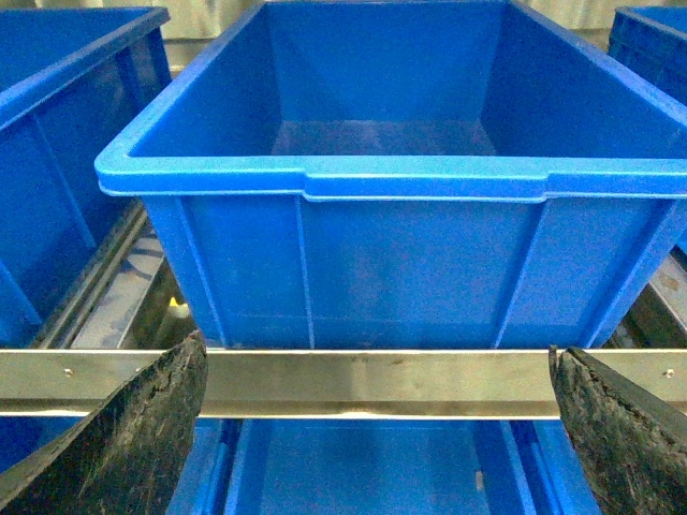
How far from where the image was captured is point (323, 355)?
30.0 cm

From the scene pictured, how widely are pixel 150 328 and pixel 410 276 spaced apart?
0.238m

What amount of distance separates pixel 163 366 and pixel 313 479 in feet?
2.464

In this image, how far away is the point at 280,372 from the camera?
311 mm

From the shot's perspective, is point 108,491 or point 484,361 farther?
point 484,361

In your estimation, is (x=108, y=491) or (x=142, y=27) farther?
(x=142, y=27)

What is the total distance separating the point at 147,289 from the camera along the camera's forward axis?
367mm

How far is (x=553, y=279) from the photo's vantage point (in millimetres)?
271

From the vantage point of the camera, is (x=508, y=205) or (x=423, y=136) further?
(x=423, y=136)

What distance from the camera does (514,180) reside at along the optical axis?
20.8cm

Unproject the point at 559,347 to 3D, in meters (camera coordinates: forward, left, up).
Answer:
(0.318, -0.162, -0.063)

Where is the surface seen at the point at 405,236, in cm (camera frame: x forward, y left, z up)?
(24.6, -3.6, 1.5)

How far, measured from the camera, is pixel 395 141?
620 mm

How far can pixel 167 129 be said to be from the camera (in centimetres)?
28.0

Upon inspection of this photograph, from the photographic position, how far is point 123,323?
0.340 metres

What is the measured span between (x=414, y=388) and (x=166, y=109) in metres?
0.262

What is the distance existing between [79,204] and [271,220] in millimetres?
268
